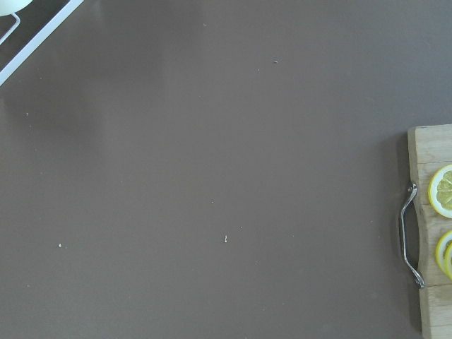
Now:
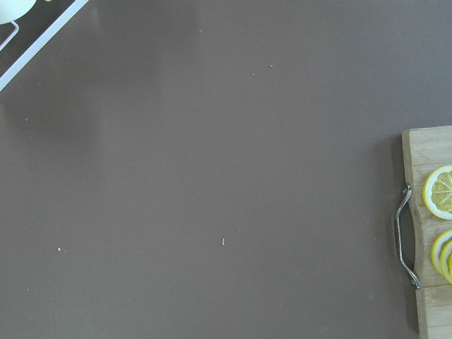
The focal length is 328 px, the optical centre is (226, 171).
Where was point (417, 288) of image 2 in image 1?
[421, 287]
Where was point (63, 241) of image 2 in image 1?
[64, 237]
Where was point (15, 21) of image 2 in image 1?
[16, 13]
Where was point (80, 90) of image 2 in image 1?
[81, 84]
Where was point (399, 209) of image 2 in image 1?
[403, 208]
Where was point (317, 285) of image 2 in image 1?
[320, 284]
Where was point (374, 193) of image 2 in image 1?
[379, 191]
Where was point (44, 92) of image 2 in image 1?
[45, 86]
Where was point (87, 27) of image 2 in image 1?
[89, 21]
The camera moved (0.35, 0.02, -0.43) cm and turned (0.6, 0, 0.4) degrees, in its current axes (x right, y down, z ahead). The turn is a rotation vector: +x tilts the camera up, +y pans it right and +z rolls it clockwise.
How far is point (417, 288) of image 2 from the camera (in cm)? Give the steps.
Match in image 1: (421, 287)
Lens distortion: small
With the camera's turn undone = (421, 287) rotated by (-0.6, 0, -0.4) degrees = (423, 290)
Disparity in x = 423 - 417 = 6 px, too small to triangulate
Depth ≈ 36.6 cm
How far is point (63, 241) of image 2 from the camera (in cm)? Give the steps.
Match in image 1: (64, 237)
Lens distortion: small
With the camera's turn undone = (64, 237) rotated by (-0.6, 0, -0.4) degrees = (64, 242)
Disparity in x = 64 - 63 = 1 px, too small to triangulate
Depth ≈ 37.4 cm
